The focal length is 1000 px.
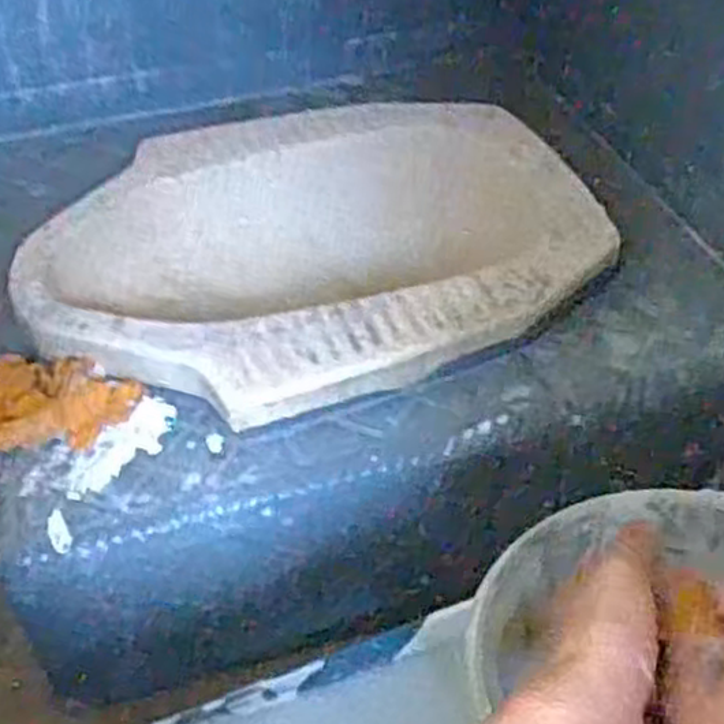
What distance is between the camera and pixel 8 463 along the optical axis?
74.0 cm

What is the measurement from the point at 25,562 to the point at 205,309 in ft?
1.15

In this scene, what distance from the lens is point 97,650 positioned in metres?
0.70

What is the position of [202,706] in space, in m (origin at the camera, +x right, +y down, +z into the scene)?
(-0.119, 0.258, 0.728)

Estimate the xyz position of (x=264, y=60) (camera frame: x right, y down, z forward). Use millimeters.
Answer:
(-107, -330, 1127)

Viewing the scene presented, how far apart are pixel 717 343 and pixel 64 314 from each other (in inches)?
19.99

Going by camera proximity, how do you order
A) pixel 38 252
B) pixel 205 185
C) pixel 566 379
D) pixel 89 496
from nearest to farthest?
1. pixel 89 496
2. pixel 566 379
3. pixel 38 252
4. pixel 205 185

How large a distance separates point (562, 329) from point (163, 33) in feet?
1.89

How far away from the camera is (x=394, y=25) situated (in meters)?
1.11

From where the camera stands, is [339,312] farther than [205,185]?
No

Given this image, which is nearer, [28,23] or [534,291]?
[534,291]

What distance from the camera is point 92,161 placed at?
1.14 m

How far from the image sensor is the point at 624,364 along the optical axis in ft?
2.56

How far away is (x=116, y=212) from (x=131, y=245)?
0.03 m

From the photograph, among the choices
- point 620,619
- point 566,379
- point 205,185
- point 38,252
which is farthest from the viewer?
point 205,185

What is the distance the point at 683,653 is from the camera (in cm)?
43.7

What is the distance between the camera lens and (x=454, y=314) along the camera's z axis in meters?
0.76

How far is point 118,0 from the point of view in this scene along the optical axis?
1062mm

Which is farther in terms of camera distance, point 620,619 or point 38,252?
point 38,252

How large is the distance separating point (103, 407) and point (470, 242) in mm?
409

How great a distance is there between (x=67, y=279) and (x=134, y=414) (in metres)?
0.19

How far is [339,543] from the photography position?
73.8 centimetres

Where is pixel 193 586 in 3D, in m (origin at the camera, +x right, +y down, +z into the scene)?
(-0.123, 0.164, 0.716)
